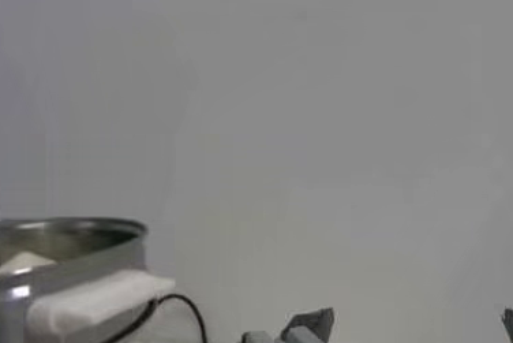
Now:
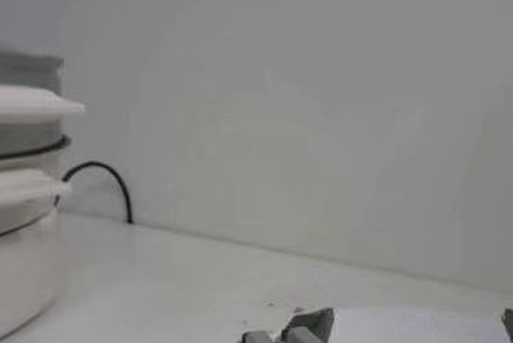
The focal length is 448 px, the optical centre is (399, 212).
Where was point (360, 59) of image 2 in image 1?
[410, 168]
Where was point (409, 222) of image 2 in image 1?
[478, 318]
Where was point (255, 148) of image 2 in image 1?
[318, 263]
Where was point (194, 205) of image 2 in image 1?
[265, 323]
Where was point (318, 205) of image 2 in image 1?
[385, 311]
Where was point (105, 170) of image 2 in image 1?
[181, 300]
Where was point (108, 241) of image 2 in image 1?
out of view
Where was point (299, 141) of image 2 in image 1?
[359, 252]
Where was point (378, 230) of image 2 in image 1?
[447, 329]
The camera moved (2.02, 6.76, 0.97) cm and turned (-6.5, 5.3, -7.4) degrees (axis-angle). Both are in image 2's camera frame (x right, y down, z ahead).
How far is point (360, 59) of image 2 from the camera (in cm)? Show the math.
Same point in image 1: (410, 168)
Lens distortion: small
Corrected for the turn = (410, 168) rotated by (6.5, -5.3, 7.4) degrees = (377, 115)
Disparity in y = 115 - 59 = 56 px
Pixels from centre = 115 - 212 = -97 px
Depth = (focal length * move down - pixels from centre * move ahead) / disparity = (448 * 6.76 - (-97) * 0.97) / 56 = (3028.48 - (-94.09)) / 56 = 3122.57 / 56 = 55.8 cm
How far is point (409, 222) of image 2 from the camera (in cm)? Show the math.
Same point in image 1: (478, 318)
Lens distortion: small
Corrected for the turn = (478, 318) rotated by (6.5, -5.3, 7.4) degrees = (424, 271)
Disparity in y = 271 - 222 = 49 px
Pixels from centre = 271 - 212 = 59 px
Depth = (focal length * move down - pixels from centre * move ahead) / disparity = (448 * 6.76 - 59 * 0.97) / 49 = (3028.48 - 57.23) / 49 = 2971.25 / 49 = 60.6 cm
